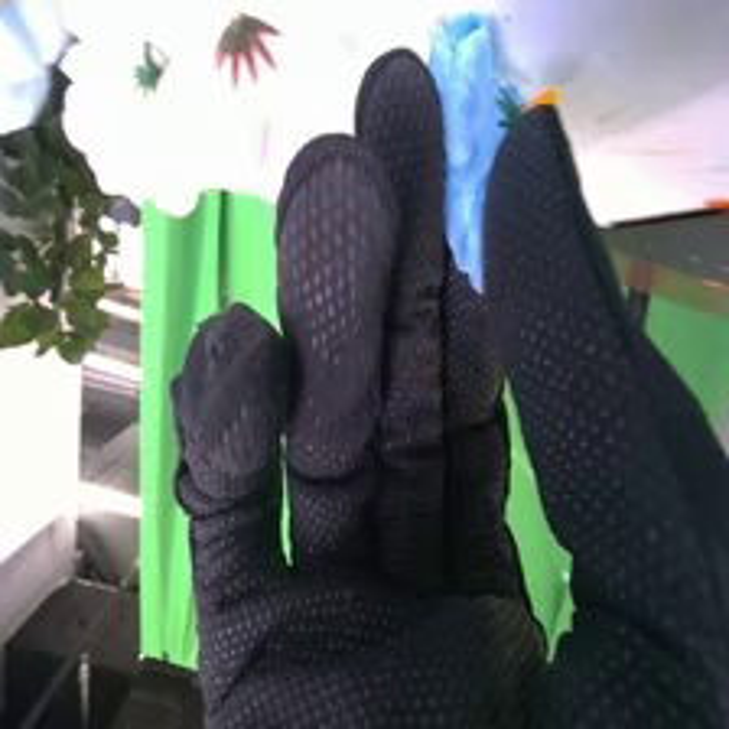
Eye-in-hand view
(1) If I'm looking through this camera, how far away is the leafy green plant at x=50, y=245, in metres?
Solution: 2.408
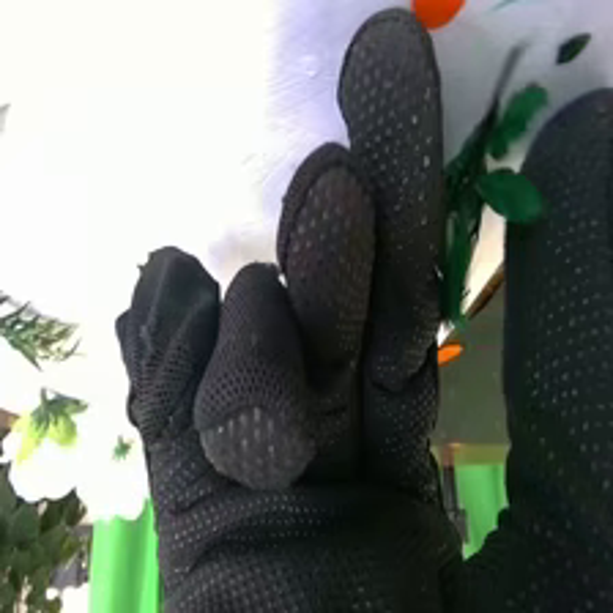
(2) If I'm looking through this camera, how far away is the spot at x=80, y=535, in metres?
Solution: 2.511
